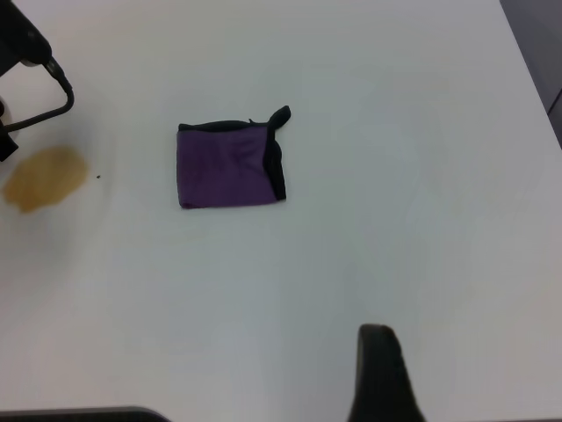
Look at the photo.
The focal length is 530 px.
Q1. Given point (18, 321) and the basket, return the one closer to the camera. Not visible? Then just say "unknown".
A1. unknown

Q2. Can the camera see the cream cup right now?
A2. no

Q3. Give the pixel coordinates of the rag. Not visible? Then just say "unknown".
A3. (228, 165)

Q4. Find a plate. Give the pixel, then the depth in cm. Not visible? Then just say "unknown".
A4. unknown

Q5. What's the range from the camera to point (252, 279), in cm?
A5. 51.0 centimetres

